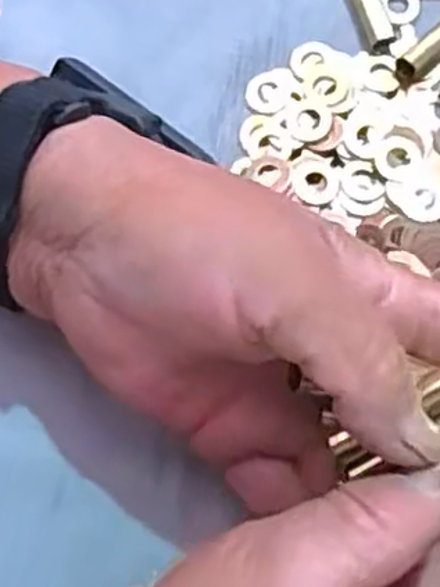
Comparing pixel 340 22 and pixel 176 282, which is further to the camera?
pixel 340 22

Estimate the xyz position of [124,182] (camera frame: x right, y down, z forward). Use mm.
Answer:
(-25, -29, 228)

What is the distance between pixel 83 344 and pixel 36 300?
0.075 ft

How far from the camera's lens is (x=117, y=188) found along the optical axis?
227 mm

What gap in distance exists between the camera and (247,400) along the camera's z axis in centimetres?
25.5

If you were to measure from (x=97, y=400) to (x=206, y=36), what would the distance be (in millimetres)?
141

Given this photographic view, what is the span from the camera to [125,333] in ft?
0.784

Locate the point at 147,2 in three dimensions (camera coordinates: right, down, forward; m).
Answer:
(-0.028, -0.113, 0.326)

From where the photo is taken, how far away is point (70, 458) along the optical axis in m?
0.296

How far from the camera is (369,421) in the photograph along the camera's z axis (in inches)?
8.44

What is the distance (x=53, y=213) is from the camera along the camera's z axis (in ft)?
0.783

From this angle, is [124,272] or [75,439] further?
[75,439]

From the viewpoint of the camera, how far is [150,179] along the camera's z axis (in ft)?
0.750

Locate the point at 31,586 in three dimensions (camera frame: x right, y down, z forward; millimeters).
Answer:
(-60, 92, 288)

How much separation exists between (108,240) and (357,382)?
0.071 m

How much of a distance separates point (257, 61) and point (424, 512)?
18.1cm

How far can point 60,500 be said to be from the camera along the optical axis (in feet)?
0.963

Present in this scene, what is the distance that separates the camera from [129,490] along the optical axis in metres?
0.294

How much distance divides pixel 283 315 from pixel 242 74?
14.4 centimetres

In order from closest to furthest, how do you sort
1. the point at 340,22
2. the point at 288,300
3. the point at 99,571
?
1. the point at 288,300
2. the point at 99,571
3. the point at 340,22

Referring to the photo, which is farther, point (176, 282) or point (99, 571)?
point (99, 571)

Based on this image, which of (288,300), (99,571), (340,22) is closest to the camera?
(288,300)

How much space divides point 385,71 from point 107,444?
16.8cm
